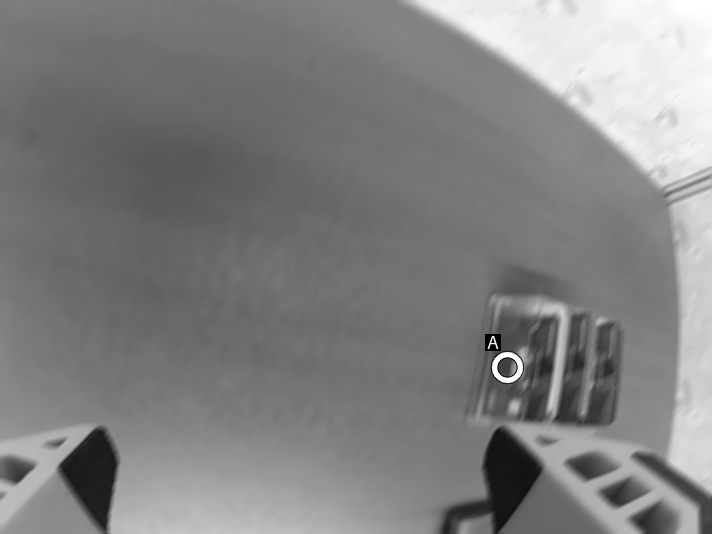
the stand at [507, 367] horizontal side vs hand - Right.
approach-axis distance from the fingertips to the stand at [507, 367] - 6.7 inches.
